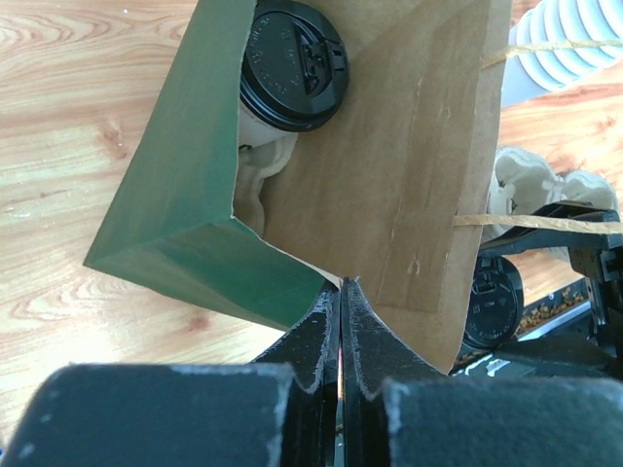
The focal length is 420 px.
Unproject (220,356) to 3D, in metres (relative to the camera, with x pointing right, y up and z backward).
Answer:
(-0.080, -0.109, -0.380)

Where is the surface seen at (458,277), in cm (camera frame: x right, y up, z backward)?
(7.2, -2.2, -20.0)

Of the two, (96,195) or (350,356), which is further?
(96,195)

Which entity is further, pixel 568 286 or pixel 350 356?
pixel 568 286

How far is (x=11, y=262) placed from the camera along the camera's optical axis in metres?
0.333

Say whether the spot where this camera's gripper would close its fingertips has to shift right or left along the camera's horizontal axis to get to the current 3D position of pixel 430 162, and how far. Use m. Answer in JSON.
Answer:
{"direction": "right", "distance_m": 0.055}

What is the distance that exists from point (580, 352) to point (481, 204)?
0.190 meters

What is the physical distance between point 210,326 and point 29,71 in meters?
0.252

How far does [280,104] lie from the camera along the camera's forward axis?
0.898 feet

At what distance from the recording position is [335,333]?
0.322ft

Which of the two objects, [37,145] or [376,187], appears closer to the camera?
[376,187]

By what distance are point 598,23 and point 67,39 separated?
0.443m

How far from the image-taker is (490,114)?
0.209 m

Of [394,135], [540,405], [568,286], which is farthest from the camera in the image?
[568,286]

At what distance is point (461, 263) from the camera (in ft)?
0.662

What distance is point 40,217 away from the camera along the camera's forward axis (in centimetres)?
34.3

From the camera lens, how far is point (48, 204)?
34.5 cm

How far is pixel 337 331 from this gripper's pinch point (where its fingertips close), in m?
0.050

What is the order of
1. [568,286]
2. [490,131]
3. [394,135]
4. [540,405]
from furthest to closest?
[568,286]
[394,135]
[490,131]
[540,405]

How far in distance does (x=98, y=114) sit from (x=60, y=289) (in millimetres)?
146

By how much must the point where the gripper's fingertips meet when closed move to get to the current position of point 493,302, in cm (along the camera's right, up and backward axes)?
(14.4, -4.0, -19.8)

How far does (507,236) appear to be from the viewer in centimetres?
32.1

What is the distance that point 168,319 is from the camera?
1.207 feet

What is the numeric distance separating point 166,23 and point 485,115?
31.4 centimetres

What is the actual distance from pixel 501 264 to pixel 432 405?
1.170ft

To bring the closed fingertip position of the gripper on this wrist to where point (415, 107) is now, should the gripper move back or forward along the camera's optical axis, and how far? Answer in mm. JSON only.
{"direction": "forward", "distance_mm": 96}

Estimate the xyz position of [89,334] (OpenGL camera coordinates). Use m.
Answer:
(-0.176, -0.080, -0.346)
